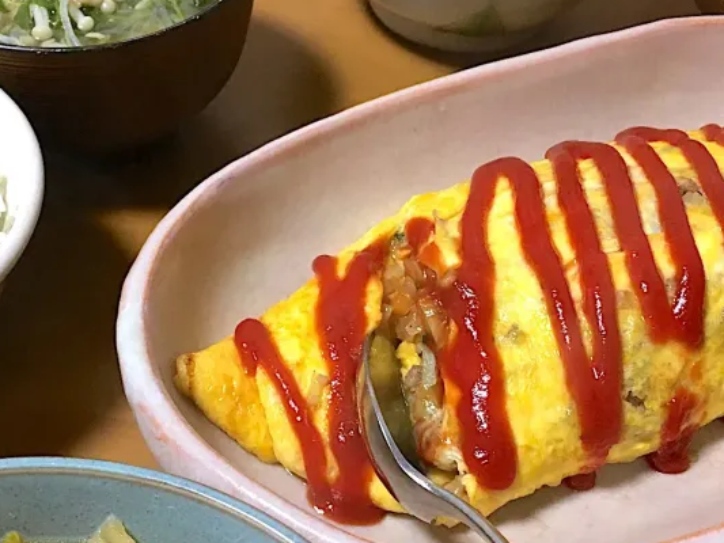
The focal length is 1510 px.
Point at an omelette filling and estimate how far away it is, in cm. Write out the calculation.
Position in the image: (420, 350)
Opposite edges: (401, 231), (447, 486)
Size in pixels = √((447 − 401)² + (486 − 231)²) = 259 px
Actual size ≈ 7.3 cm
Distance from the camera = focal length × actual size / size in pixels = 1510 × 7.3 / 259 = 42.6 cm
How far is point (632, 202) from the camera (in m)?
0.44
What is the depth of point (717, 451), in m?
0.46
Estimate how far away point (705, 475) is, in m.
0.45
